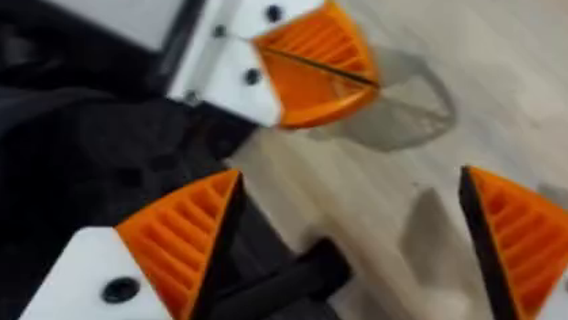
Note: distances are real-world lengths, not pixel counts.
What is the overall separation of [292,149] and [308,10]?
0.735 feet

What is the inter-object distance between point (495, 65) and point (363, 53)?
17.9 centimetres

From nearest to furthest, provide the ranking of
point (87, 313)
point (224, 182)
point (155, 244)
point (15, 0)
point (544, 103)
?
point (87, 313), point (155, 244), point (224, 182), point (15, 0), point (544, 103)

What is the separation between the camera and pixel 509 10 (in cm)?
38.0

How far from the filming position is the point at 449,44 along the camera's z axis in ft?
1.327

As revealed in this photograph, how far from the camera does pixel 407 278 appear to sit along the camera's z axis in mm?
425

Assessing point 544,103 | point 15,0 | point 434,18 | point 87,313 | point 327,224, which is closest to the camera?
point 87,313

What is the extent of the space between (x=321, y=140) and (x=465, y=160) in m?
0.134

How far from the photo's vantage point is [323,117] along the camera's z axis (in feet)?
0.890

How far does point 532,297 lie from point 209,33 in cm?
21.3

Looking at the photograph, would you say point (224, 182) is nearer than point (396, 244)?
Yes

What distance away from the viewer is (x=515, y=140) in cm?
37.8

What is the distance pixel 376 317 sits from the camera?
44.0cm

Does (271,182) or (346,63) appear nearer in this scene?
(346,63)

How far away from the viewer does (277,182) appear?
19.32 inches

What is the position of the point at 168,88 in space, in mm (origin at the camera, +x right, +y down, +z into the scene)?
(-65, -41, 290)

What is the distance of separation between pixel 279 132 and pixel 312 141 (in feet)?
0.121

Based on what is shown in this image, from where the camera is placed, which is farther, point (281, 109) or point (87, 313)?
point (281, 109)

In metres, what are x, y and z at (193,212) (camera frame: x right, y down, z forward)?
(-0.036, 0.021, 0.205)

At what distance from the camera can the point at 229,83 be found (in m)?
0.291

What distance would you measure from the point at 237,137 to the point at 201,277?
32.4 centimetres

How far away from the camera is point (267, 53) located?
0.933ft

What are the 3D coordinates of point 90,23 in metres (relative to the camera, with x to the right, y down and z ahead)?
(-0.099, -0.071, 0.269)
